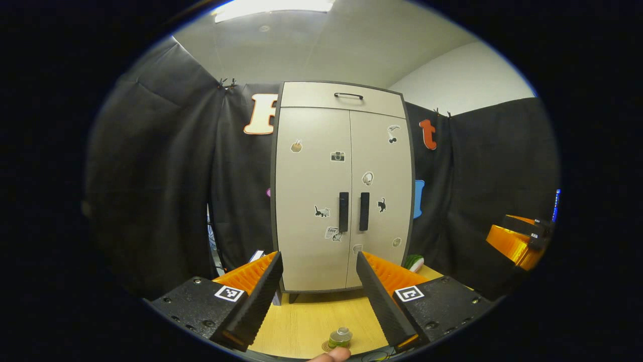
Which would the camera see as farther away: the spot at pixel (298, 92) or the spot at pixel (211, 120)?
spot at pixel (211, 120)
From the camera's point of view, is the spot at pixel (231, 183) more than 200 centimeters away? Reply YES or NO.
NO.
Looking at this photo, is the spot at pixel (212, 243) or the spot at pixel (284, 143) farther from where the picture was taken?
spot at pixel (212, 243)
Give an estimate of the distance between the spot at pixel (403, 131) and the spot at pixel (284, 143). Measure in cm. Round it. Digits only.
44
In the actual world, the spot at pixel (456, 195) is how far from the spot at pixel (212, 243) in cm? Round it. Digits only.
158
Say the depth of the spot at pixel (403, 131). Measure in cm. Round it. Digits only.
53
